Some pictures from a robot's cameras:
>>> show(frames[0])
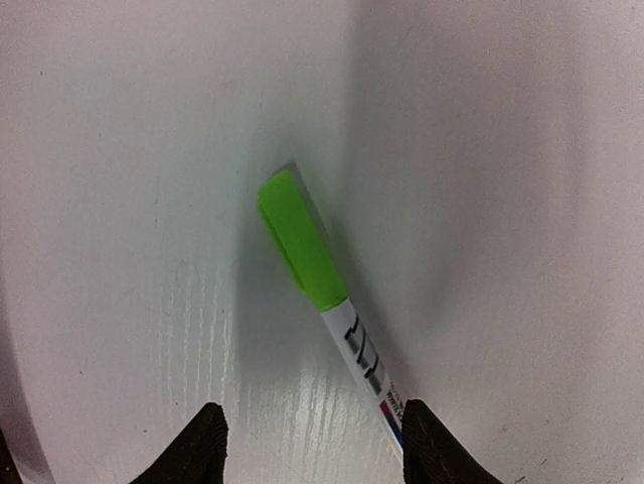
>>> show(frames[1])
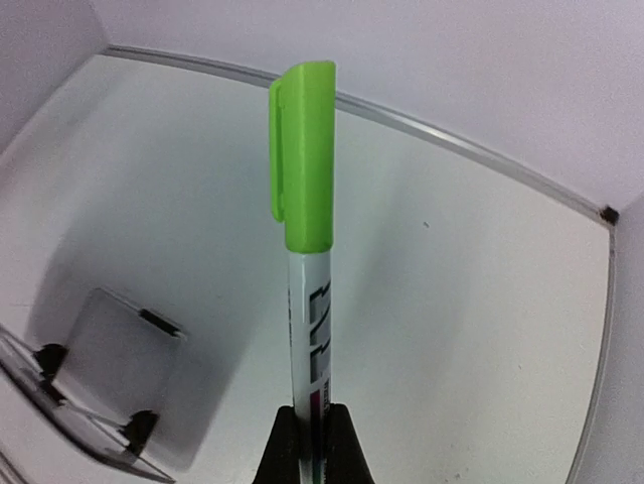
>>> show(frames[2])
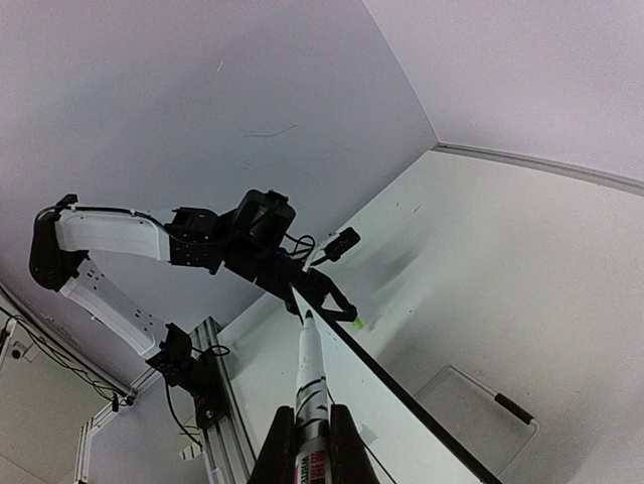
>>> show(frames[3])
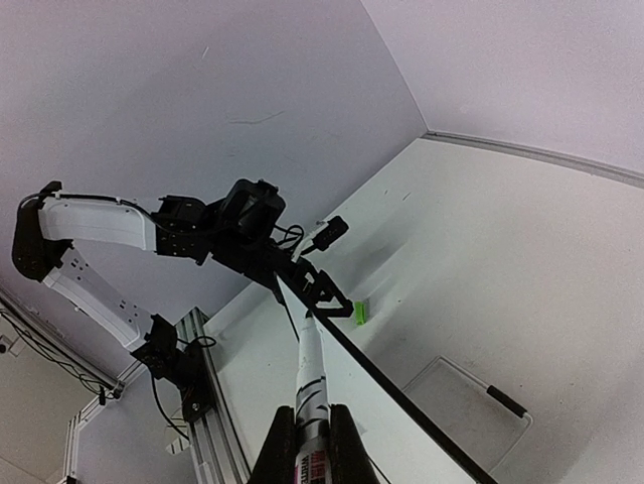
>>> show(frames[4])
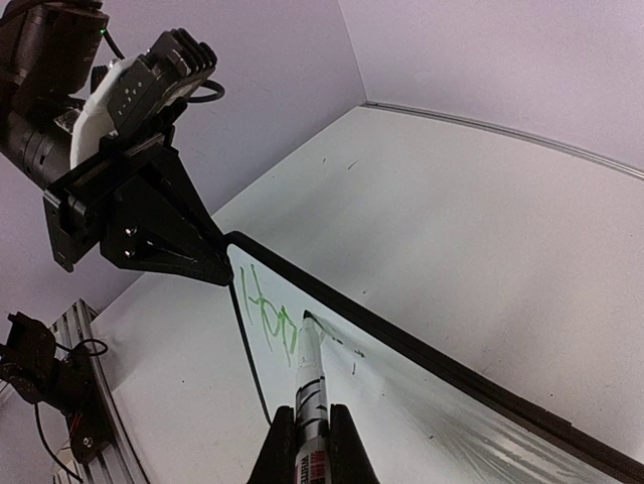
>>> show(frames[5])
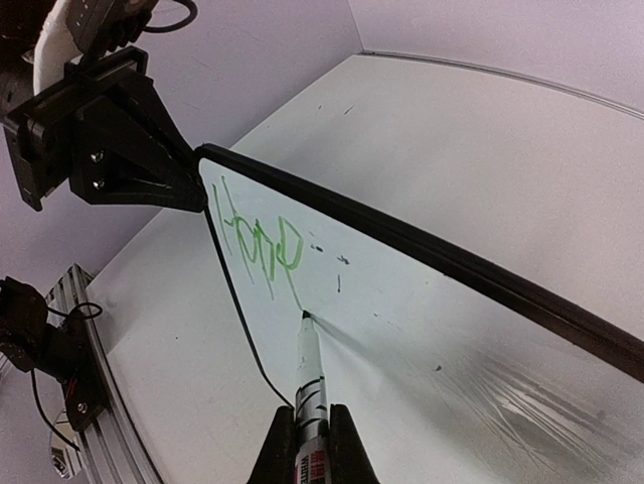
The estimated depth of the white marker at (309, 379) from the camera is 10.4cm.
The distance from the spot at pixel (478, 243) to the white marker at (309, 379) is 26.5cm.
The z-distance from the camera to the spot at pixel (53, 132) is 12.3cm.
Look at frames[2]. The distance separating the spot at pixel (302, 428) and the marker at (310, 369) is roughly 2.4cm.
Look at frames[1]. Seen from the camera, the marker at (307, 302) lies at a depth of 7.9cm.
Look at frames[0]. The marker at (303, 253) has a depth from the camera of 10.2cm.
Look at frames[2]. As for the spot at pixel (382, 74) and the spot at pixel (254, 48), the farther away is the spot at pixel (382, 74).
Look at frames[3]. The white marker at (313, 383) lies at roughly 10.1cm from the camera.
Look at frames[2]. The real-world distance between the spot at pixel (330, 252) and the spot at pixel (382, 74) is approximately 52.2cm.
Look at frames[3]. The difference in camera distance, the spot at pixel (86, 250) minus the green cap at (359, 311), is 9.8cm.
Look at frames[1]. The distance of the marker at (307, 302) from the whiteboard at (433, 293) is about 33.6cm.
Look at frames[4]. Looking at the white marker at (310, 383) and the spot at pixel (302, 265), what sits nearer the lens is the white marker at (310, 383).
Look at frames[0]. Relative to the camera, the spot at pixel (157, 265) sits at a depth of 11.6cm.
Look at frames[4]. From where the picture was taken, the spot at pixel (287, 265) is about 14.5cm away.
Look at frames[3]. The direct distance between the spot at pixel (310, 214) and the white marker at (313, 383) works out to 72.1cm.
